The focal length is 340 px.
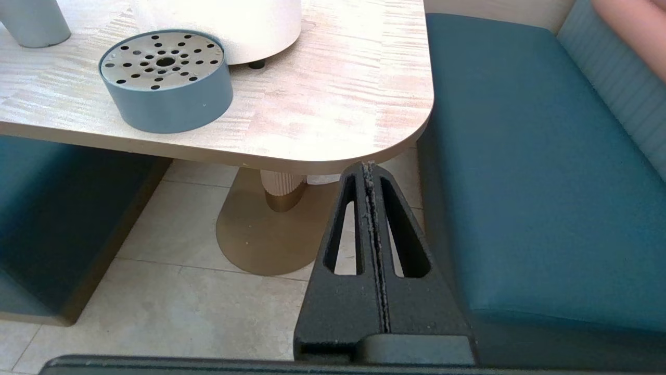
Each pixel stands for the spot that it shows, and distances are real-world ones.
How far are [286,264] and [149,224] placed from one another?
18.73 inches

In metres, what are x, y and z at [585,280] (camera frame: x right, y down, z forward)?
(0.435, 0.157, 0.571)

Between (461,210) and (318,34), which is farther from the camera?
(461,210)

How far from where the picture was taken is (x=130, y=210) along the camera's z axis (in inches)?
39.43

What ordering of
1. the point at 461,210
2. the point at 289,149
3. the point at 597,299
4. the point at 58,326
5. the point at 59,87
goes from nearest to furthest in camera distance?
the point at 289,149
the point at 59,87
the point at 597,299
the point at 461,210
the point at 58,326

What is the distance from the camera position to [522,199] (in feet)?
2.248

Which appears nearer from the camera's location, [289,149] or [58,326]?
[289,149]

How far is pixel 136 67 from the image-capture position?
0.323 metres

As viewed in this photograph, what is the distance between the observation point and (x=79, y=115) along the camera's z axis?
34.0 cm

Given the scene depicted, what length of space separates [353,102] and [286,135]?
8.5 centimetres

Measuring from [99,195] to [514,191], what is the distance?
3.292ft

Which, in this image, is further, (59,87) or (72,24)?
(72,24)

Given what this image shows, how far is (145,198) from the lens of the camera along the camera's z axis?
3.540 ft

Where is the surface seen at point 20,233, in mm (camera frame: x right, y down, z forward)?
(-618, 85, 645)

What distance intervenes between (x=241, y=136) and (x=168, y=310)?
76.3 centimetres

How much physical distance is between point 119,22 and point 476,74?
0.904 m

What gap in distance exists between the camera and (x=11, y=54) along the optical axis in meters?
0.408

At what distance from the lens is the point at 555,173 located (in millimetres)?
733

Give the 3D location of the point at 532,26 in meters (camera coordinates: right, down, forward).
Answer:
(0.725, -0.597, 1.203)

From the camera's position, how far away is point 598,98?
922 millimetres

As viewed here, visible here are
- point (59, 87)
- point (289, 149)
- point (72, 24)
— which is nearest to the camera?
point (289, 149)

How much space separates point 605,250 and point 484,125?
1.243ft

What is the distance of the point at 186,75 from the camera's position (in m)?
0.320
